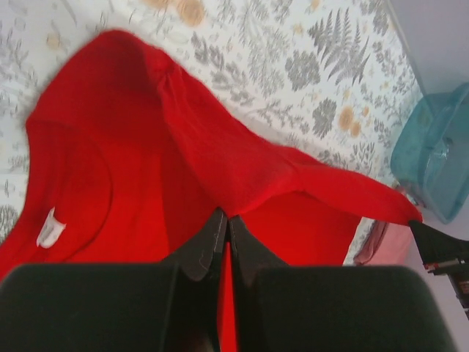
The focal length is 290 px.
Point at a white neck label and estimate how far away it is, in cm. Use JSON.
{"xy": [51, 231], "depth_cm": 24.3}
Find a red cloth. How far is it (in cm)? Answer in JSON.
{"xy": [139, 153], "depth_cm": 29.0}
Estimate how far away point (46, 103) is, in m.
0.230
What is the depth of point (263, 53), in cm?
34.7
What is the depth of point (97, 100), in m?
0.254
